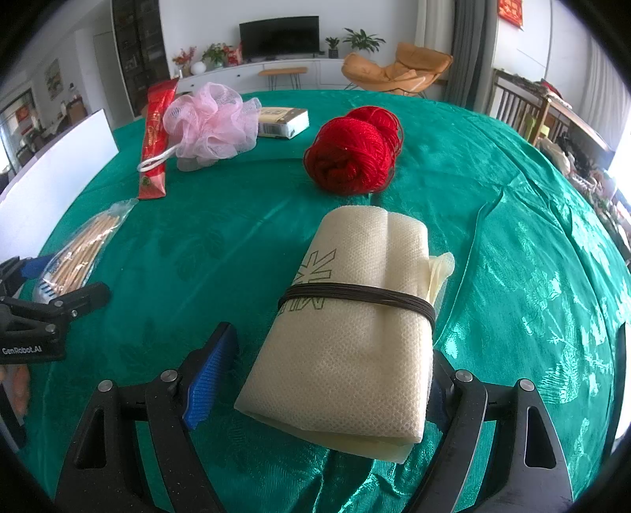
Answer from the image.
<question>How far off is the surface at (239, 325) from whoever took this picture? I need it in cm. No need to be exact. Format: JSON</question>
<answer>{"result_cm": 12}</answer>
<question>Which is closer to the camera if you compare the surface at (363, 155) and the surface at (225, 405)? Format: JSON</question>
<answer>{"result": "surface at (225, 405)"}</answer>
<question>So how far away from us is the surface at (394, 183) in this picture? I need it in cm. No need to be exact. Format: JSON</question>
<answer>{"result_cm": 19}</answer>
